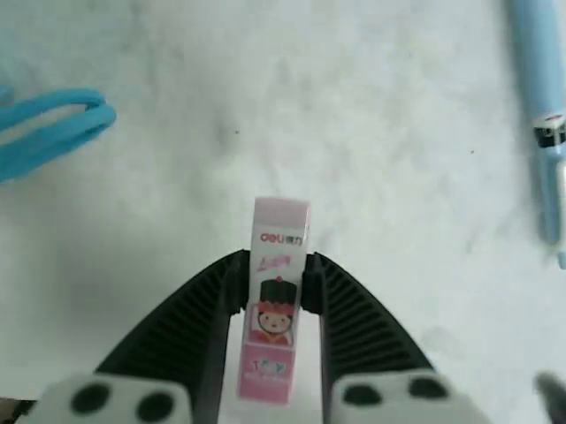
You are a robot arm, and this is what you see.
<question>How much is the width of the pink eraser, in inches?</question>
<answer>0.7 inches</answer>
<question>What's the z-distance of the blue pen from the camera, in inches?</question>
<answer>6.2 inches</answer>
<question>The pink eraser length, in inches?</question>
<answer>2.8 inches</answer>
